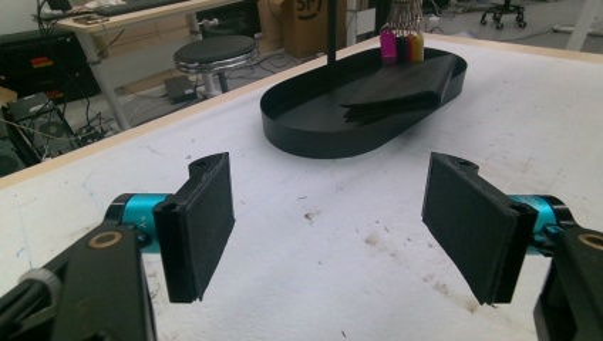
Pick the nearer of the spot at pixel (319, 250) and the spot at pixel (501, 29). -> Out of the spot at pixel (319, 250) and the spot at pixel (501, 29), closest to the camera is the spot at pixel (319, 250).
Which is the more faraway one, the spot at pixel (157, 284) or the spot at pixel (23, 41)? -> For the spot at pixel (157, 284) versus the spot at pixel (23, 41), the deeper object is the spot at pixel (23, 41).
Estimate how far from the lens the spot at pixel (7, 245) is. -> The spot at pixel (7, 245) has a depth from the camera of 24 cm.
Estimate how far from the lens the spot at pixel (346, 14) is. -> The spot at pixel (346, 14) appears at a camera distance of 220 cm.
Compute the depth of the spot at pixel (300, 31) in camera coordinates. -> Judging by eye, the spot at pixel (300, 31) is 247 cm from the camera.
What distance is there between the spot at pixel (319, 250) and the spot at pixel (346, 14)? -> Measured in 3D, the distance from the spot at pixel (319, 250) to the spot at pixel (346, 14) is 232 cm.
